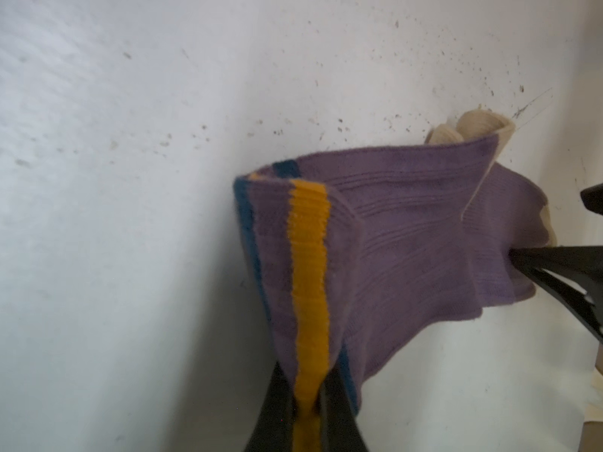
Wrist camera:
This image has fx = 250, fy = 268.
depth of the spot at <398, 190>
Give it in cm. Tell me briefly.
Roughly 11.2cm from the viewpoint.
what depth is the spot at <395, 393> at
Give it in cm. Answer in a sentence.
The spot at <395, 393> sits about 14.1cm away.
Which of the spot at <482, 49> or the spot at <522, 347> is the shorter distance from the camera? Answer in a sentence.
The spot at <482, 49> is in front.
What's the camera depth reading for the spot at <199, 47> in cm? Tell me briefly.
Depth: 7.3cm.
